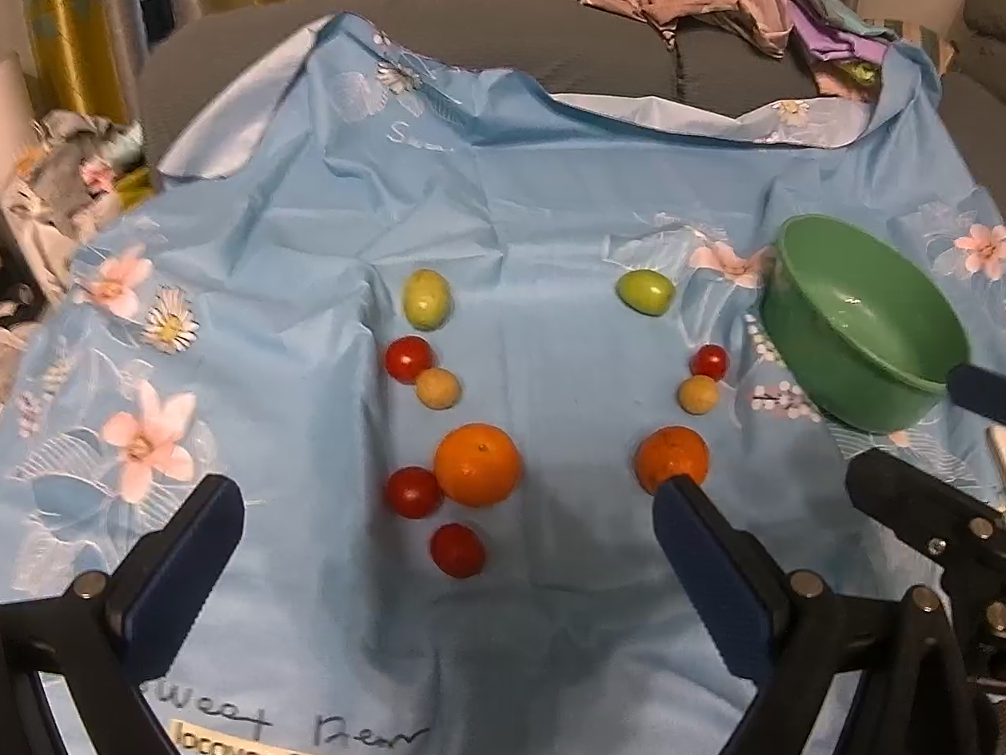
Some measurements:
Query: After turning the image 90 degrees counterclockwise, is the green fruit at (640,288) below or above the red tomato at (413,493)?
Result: above
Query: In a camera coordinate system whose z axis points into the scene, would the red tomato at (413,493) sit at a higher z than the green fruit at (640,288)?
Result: no
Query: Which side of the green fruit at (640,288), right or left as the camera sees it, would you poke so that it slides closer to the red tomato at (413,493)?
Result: right
